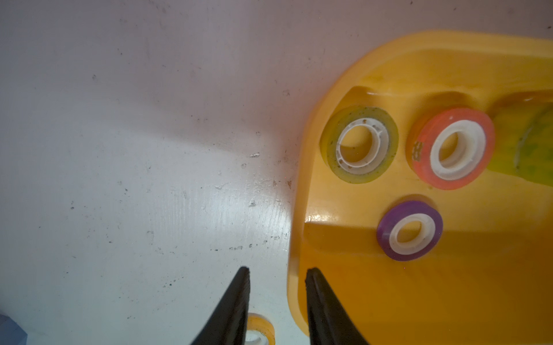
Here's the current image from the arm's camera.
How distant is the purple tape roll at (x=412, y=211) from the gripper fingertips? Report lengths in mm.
130
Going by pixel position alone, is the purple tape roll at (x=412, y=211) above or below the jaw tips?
above
